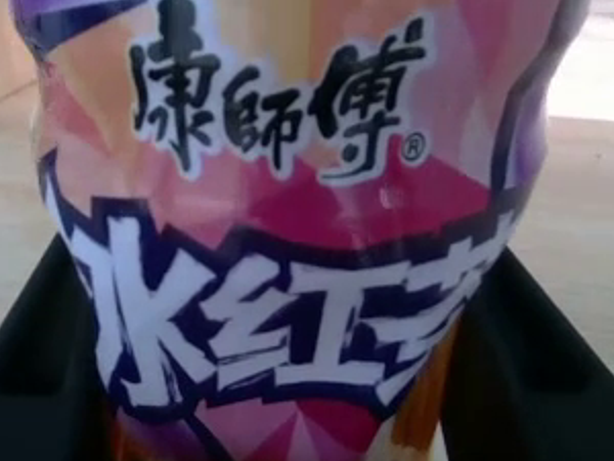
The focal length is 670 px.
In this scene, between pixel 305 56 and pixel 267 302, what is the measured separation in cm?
2.5

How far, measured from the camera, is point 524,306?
9.7cm

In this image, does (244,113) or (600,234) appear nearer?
(244,113)

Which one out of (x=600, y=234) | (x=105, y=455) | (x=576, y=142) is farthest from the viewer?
(x=576, y=142)

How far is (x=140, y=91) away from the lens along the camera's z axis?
6.0 centimetres

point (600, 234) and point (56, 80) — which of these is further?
point (600, 234)

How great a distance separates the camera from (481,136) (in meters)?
0.07

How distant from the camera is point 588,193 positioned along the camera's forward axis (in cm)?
45.2

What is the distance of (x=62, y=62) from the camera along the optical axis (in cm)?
6.2

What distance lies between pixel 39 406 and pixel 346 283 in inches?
1.53

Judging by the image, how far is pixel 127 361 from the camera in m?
0.08

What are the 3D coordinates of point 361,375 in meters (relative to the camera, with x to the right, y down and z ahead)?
(0.006, 0.016, 0.076)

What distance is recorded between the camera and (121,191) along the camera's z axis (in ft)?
0.21

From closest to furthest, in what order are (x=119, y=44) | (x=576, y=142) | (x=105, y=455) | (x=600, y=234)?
(x=119, y=44)
(x=105, y=455)
(x=600, y=234)
(x=576, y=142)

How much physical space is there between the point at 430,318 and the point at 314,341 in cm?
1.3

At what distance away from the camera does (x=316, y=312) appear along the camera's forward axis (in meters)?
0.07

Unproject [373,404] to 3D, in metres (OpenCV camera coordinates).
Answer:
(0.008, 0.020, 0.080)

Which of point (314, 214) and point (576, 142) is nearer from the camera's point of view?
point (314, 214)

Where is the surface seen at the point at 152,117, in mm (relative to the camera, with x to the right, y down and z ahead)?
(-14, -10, 61)

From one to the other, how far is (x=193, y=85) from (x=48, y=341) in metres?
0.05

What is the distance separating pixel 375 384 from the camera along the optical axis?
78 mm
